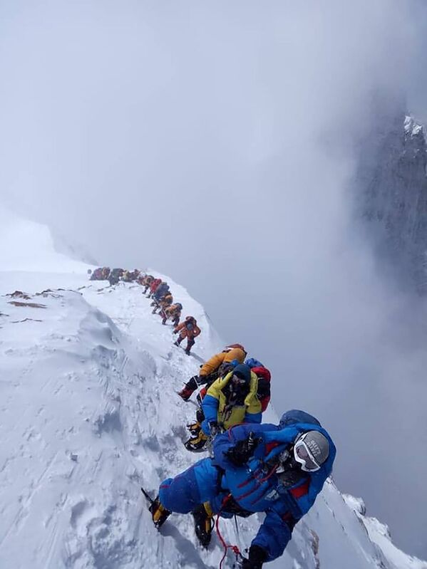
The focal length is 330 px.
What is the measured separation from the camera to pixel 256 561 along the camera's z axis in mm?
3797

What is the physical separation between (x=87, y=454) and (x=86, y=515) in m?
0.85

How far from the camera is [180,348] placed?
1395cm

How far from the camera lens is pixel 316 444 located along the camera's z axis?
3.98 m

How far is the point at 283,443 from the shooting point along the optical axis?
14.0ft

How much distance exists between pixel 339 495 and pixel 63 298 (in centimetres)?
1791

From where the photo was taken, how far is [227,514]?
4.69m

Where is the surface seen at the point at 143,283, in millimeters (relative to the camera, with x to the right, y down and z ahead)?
(-5505, -56, 26000)

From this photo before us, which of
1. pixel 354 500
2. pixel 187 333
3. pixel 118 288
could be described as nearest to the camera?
pixel 187 333

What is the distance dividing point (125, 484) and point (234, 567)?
1.79 metres

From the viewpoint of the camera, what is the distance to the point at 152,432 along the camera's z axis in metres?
6.53

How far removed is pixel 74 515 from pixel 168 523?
1.59 meters

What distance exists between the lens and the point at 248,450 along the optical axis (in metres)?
4.20

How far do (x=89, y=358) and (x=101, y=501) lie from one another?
305 cm

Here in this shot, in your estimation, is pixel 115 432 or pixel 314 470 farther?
pixel 115 432

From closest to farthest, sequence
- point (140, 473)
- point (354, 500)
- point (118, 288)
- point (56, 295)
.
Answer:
point (140, 473) < point (56, 295) < point (118, 288) < point (354, 500)

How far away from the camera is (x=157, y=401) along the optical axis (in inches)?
310

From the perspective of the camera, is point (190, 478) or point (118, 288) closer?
point (190, 478)

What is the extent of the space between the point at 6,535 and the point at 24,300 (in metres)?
6.41

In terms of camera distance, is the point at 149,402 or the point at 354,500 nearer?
the point at 149,402

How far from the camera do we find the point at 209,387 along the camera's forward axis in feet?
22.2

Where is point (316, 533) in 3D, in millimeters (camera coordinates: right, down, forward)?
(2962, 7149, 9453)

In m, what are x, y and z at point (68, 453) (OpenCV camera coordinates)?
(-2.01, 2.34, 4.55)
